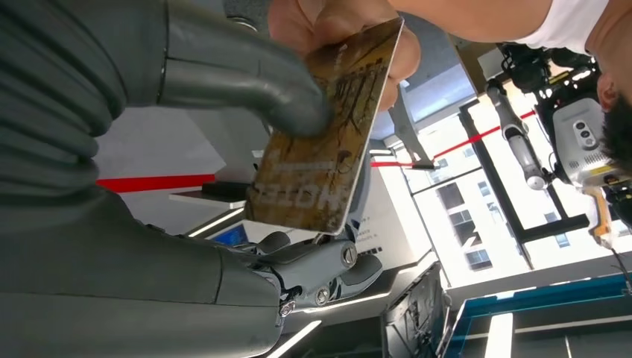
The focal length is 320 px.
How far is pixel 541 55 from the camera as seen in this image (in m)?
1.511

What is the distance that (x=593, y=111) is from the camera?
1.333 m

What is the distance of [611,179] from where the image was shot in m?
1.346

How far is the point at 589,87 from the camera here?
1.389 m

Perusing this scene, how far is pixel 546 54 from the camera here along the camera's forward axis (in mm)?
1493

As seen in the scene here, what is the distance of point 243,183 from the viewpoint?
3.485 feet
